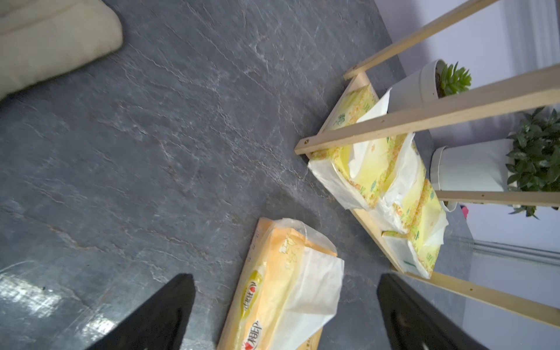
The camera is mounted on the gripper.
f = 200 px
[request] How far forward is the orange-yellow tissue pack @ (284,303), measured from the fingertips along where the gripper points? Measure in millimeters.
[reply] 48 mm
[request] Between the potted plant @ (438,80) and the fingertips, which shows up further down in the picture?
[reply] the fingertips
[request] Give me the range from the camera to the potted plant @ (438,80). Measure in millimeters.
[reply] 347 mm
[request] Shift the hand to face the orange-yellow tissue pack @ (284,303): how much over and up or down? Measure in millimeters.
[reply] right 2 mm, down 94 mm
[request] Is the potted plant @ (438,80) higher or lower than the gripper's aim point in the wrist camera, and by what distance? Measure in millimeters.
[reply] up 67 mm
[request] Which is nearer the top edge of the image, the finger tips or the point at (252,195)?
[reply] the point at (252,195)
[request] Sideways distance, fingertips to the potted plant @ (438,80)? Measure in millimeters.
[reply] right 277 mm
